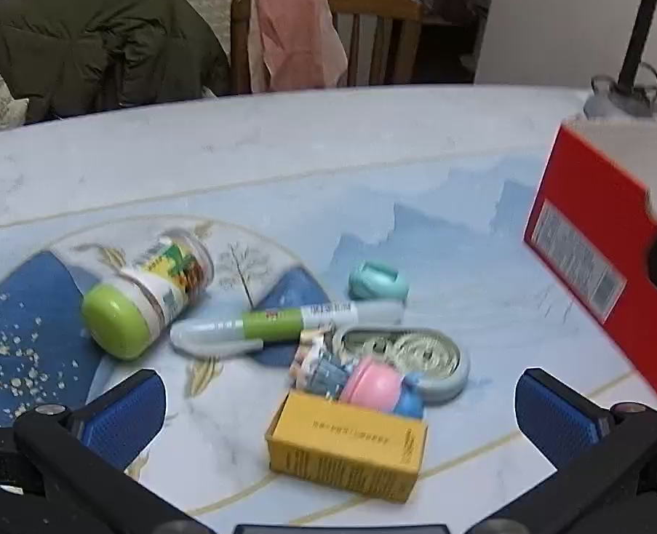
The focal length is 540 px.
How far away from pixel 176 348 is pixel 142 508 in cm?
25.6

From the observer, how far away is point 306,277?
373mm

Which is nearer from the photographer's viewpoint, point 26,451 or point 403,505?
point 26,451

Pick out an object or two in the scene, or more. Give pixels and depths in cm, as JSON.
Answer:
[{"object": "yellow box", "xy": [348, 444], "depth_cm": 24.0}, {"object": "grey round dispenser", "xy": [405, 351], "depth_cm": 31.1}, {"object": "green-capped bottle", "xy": [146, 298], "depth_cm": 28.9}, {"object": "teal case", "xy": [377, 281], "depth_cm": 34.7}, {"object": "marker pen", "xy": [284, 323], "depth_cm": 31.5}, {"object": "pink-and-blue toy", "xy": [380, 383], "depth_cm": 27.1}]

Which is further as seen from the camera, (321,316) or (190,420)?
(321,316)

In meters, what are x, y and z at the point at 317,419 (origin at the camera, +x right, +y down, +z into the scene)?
(-0.005, 0.071, 0.249)

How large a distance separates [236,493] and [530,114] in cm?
59.8

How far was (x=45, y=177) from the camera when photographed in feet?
1.44

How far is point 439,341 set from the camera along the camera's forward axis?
0.32 meters

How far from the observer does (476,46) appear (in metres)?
3.29

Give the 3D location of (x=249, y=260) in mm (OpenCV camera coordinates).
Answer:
(-55, -5, 383)

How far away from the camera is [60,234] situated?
381mm

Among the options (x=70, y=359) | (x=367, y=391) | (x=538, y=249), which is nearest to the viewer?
(x=367, y=391)

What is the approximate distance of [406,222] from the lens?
0.44 metres

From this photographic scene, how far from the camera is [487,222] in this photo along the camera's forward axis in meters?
0.45

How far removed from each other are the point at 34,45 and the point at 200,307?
3.173 feet

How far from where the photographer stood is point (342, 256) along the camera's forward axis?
15.60 inches

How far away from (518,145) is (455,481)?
0.43m
